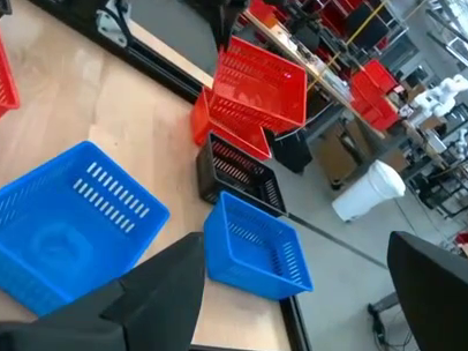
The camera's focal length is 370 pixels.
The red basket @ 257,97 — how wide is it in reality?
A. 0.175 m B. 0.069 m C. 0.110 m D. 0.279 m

A

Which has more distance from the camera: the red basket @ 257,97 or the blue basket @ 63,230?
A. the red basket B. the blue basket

A

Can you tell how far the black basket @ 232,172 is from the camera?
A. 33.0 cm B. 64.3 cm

B

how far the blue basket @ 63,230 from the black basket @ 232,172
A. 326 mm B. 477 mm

A

